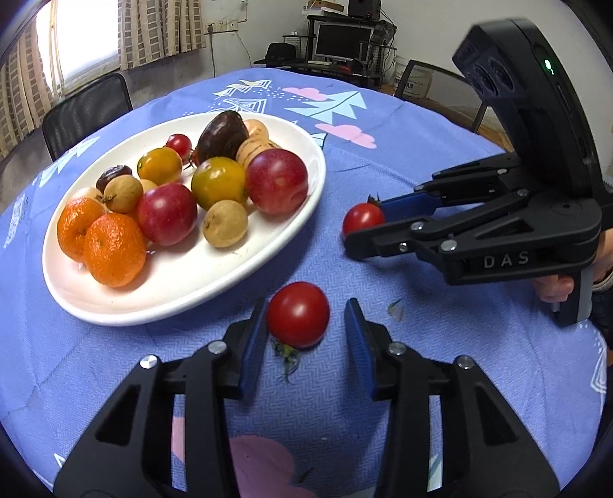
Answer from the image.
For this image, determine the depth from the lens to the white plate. 124 millimetres
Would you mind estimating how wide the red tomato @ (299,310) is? 28 millimetres
